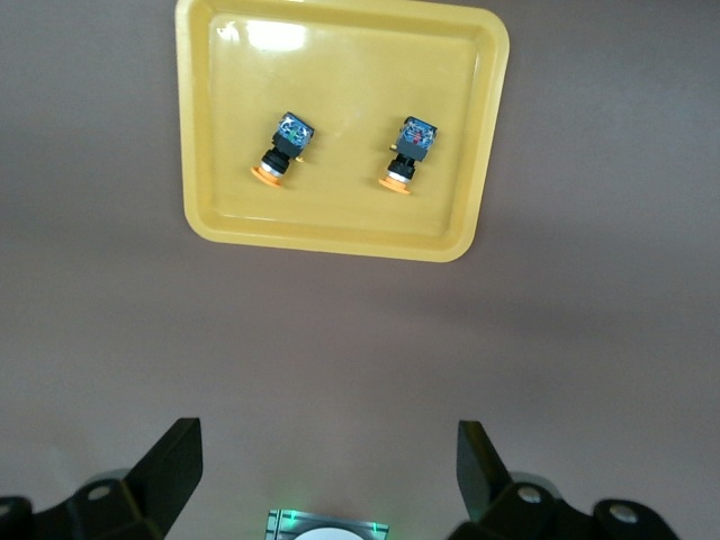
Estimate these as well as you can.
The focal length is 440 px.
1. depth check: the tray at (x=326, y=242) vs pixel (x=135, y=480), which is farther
tray at (x=326, y=242)
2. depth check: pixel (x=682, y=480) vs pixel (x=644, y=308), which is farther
pixel (x=682, y=480)
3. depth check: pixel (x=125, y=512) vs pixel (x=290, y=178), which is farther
pixel (x=290, y=178)
